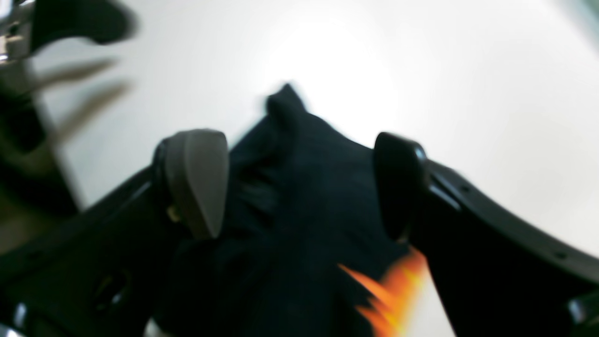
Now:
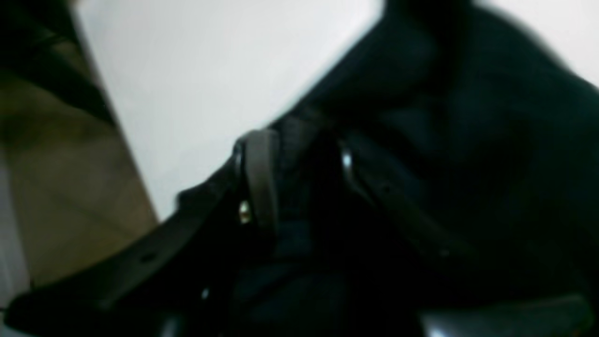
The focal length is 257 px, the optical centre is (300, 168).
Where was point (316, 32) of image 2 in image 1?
[222, 118]
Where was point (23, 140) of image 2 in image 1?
out of view
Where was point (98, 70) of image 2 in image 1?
[59, 149]
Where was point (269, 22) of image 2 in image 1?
[191, 113]
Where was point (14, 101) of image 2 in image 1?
out of view
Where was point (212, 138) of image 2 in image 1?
hidden
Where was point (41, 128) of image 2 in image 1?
out of view
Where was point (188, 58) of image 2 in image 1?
[134, 138]
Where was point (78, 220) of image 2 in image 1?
out of view
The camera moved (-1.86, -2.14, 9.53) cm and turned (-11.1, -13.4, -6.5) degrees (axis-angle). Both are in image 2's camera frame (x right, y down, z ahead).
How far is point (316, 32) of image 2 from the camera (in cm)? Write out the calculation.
In image 1: (222, 118)
Lens distortion: small
Corrected for the turn = (222, 118) rotated by (11.1, 13.4, 6.5) degrees = (291, 61)
Parallax in y = 61 - 32 = 29 px
Pixels from centre = 61 - 168 = -107 px
Depth = (focal length * move down - pixels from centre * move ahead) / parallax = (257 * (-2.14) - (-107) * 9.53) / 29 = (-549.98 - (-1019.71)) / 29 = 469.73 / 29 = 16.2 cm
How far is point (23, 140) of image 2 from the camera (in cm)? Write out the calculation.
In image 1: out of view, so can't triangulate
Depth ≈ 109.6 cm
